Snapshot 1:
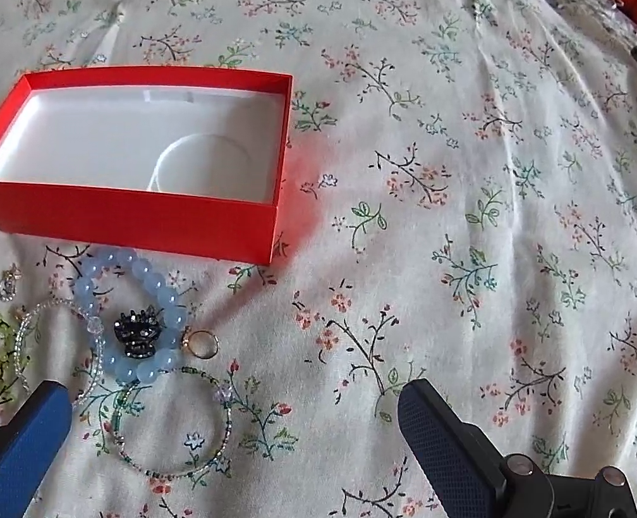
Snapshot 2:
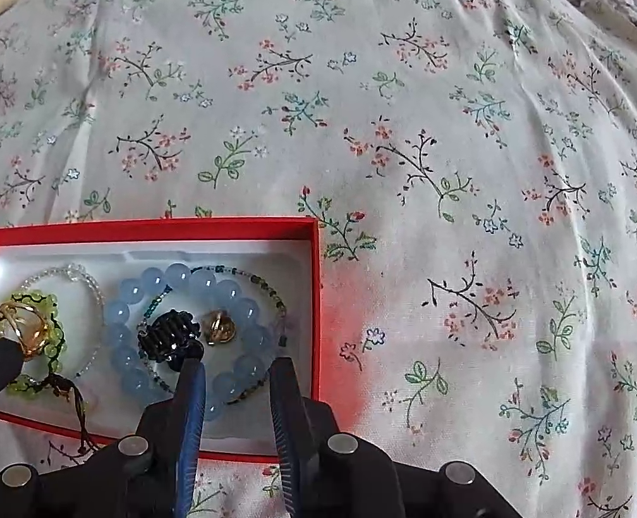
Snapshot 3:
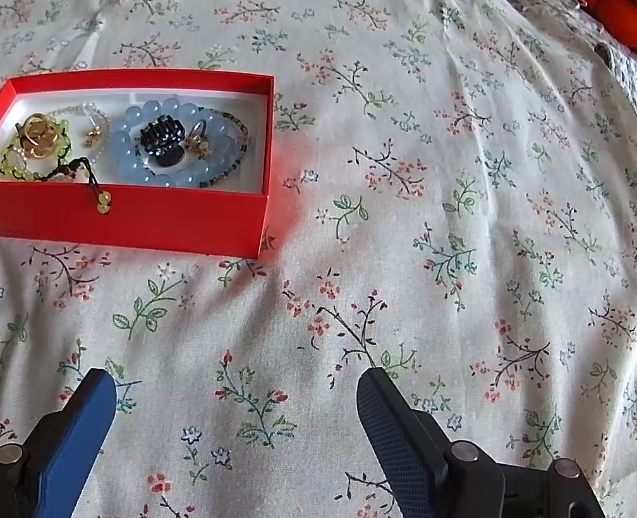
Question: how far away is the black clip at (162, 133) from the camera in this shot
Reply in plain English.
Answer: The distance from the camera to the black clip at (162, 133) is 182 mm.

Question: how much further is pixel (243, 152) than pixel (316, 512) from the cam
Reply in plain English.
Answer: The distance from the camera to pixel (243, 152) exceeds that to pixel (316, 512) by 45 mm.

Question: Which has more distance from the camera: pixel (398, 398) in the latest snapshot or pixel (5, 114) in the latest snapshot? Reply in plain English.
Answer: Checking pixel (5, 114) in the latest snapshot against pixel (398, 398) in the latest snapshot, the farther from the camera turns out to be pixel (5, 114) in the latest snapshot.

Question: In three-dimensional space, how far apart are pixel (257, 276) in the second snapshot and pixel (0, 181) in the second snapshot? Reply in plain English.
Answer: Taking depth into account, pixel (257, 276) in the second snapshot and pixel (0, 181) in the second snapshot are 233 mm apart.

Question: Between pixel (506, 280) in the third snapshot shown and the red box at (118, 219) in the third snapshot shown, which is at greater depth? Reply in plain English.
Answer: Between pixel (506, 280) in the third snapshot shown and the red box at (118, 219) in the third snapshot shown, the one lying at greater depth is pixel (506, 280) in the third snapshot shown.

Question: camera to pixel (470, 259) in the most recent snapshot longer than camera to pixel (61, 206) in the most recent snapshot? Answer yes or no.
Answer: yes

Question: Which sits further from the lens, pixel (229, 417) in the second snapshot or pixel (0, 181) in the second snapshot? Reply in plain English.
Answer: Comparing pixel (229, 417) in the second snapshot and pixel (0, 181) in the second snapshot, the more distant object is pixel (0, 181) in the second snapshot.

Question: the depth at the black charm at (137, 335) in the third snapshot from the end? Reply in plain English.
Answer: The estimated depth of the black charm at (137, 335) in the third snapshot from the end from the camera is 184 mm.

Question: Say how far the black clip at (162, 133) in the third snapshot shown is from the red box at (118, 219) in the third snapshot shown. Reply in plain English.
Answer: A straight line from the black clip at (162, 133) in the third snapshot shown to the red box at (118, 219) in the third snapshot shown would be 50 mm long.

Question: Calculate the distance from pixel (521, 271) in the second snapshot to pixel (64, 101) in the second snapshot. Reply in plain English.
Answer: Measured in 3D, the distance from pixel (521, 271) in the second snapshot to pixel (64, 101) in the second snapshot is 362 mm.

